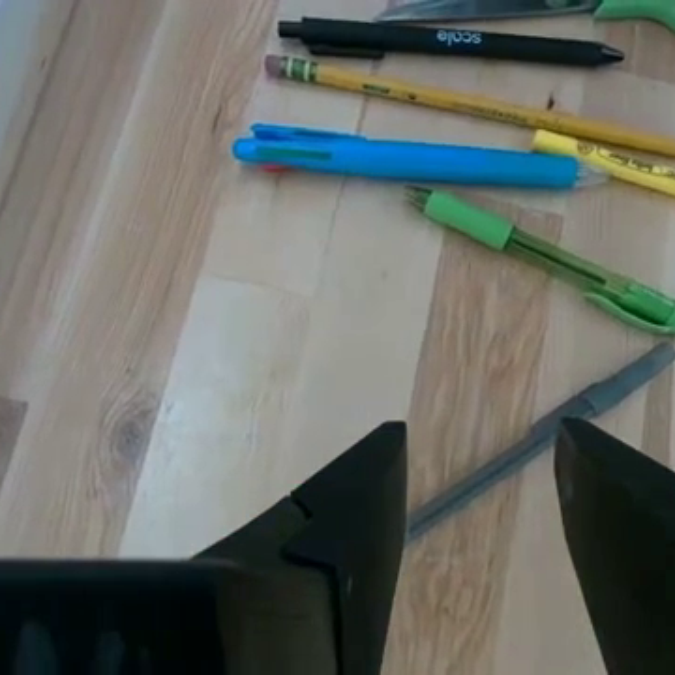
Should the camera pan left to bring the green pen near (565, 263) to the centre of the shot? no
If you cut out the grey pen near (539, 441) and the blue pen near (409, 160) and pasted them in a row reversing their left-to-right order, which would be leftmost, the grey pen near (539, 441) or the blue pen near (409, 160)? the grey pen
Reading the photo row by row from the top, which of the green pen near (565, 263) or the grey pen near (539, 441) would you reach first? the green pen
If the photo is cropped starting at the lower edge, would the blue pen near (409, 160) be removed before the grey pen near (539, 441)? no
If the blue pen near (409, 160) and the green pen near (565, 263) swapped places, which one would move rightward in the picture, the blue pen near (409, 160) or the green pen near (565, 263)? the blue pen
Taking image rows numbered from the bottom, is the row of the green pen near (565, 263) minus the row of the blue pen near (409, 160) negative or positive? negative
